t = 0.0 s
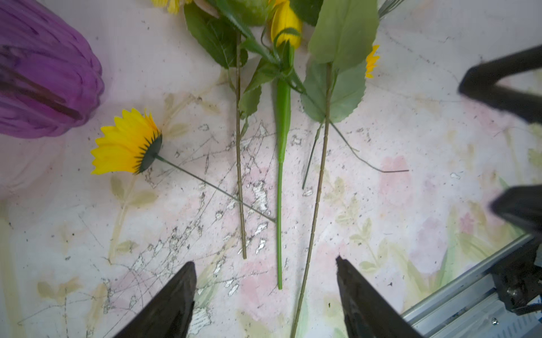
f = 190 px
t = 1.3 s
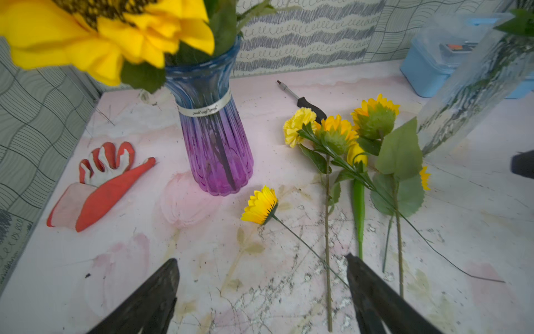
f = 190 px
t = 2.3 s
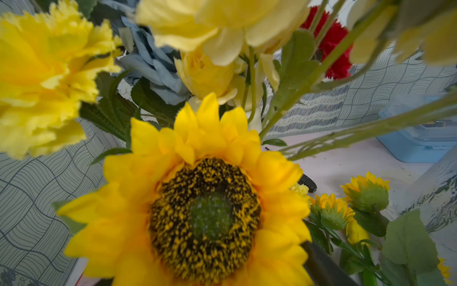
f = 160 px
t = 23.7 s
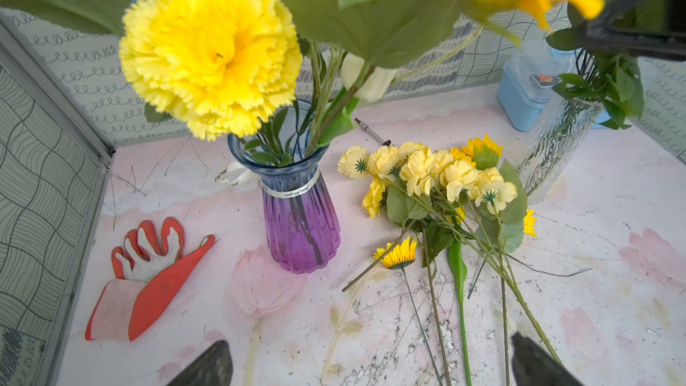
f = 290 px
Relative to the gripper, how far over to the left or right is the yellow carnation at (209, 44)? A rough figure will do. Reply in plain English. Looks like 3 in left.
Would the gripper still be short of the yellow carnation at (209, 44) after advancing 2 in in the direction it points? yep
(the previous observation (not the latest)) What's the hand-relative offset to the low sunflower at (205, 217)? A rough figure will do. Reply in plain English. 0 in left, 1 in up and 1 in back to reach the low sunflower at (205, 217).
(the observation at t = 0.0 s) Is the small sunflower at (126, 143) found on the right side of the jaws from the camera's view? nope
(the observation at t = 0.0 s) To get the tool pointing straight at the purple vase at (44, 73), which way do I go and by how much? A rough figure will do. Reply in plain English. Approximately 6 in left and 3 in up.
